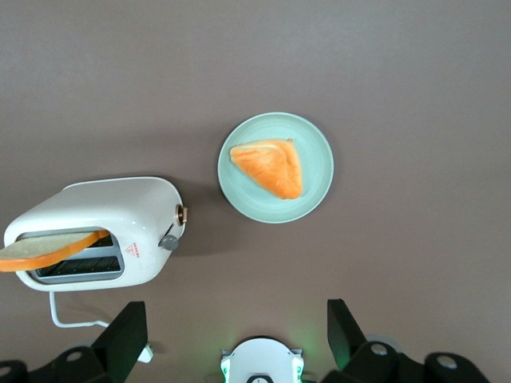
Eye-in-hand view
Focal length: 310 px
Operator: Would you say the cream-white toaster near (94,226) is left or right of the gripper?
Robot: Left.
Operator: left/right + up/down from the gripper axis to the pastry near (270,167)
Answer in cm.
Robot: Right by 2.6 centimetres, then up by 4.9 centimetres.
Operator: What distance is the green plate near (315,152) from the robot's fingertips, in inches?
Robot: 16.3 inches.
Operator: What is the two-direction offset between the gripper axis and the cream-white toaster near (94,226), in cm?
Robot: Left by 21.9 centimetres, then down by 2.8 centimetres.
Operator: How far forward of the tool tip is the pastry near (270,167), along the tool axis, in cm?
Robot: 36.4 centimetres.
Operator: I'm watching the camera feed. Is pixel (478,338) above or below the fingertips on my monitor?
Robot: Below.
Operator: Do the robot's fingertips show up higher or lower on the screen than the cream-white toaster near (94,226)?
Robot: Lower.
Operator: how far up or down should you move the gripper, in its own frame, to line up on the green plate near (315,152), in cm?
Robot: Up by 7.4 centimetres.
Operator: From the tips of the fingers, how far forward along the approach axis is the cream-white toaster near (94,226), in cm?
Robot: 26.4 centimetres.
